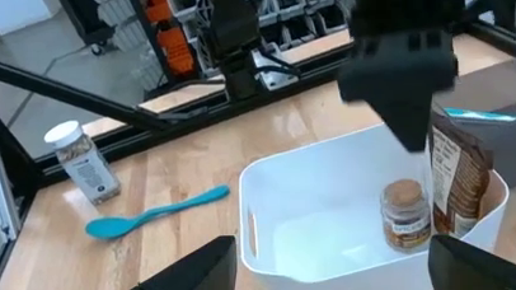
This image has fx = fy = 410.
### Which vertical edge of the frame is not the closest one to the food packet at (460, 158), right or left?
Left.

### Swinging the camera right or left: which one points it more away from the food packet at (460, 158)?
Left.

